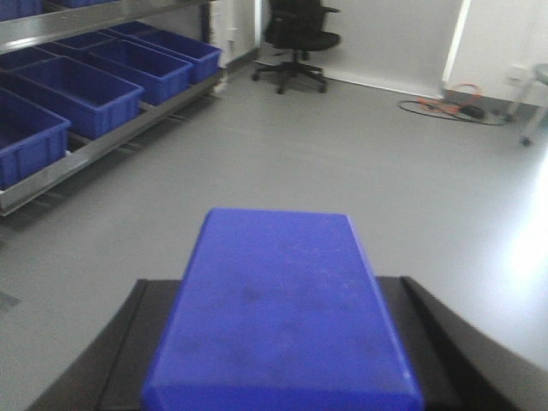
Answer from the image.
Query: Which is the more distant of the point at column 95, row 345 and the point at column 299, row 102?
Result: The point at column 299, row 102
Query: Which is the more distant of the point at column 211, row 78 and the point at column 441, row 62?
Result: The point at column 441, row 62
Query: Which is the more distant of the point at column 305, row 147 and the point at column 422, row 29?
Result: The point at column 422, row 29
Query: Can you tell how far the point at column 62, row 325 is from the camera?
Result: About 1.28 metres
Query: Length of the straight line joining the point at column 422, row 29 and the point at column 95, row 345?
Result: About 3.47 metres
